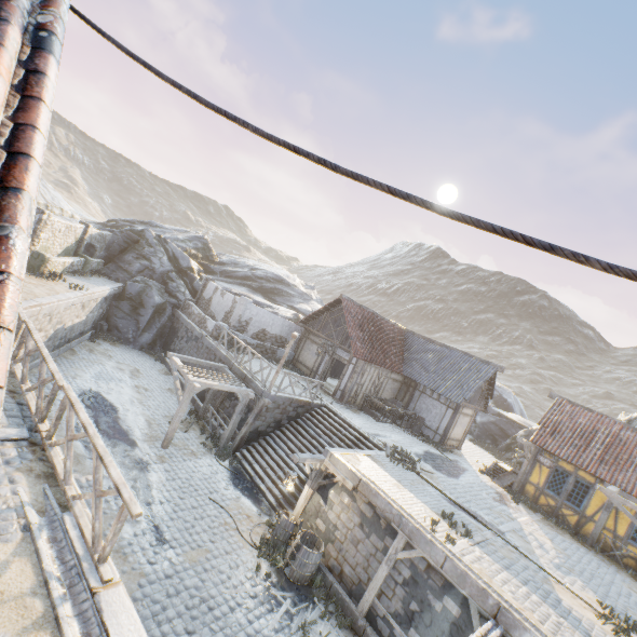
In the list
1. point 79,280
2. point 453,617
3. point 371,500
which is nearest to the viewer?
point 453,617

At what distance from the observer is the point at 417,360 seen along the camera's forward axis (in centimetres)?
2424

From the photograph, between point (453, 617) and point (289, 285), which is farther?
point (289, 285)

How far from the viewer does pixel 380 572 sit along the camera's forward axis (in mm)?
10057

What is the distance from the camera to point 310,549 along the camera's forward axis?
11.3 metres

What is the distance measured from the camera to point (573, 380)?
80620 millimetres

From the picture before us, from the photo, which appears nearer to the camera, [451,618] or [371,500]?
[451,618]

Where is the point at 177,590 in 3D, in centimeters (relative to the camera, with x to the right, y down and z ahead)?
(-350, 673, 858)

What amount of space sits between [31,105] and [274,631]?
11.3 metres

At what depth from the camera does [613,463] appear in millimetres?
16574

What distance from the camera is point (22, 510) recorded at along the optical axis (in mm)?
5026

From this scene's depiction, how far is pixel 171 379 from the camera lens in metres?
21.5

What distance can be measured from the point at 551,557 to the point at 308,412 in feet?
36.6

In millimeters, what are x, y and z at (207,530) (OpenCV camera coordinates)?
(-3494, 6687, 10899)

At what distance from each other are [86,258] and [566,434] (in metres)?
30.6

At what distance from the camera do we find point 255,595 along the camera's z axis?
944 centimetres

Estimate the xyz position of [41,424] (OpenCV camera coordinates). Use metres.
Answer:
(-5.36, 2.06, 6.65)

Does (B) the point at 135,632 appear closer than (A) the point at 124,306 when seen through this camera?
Yes

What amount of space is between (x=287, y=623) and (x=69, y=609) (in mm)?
7079

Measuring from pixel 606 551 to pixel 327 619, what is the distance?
13.9m

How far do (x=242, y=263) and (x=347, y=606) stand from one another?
114 feet

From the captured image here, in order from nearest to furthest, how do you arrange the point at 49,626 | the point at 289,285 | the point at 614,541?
the point at 49,626 < the point at 614,541 < the point at 289,285

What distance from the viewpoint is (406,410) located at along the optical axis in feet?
71.5
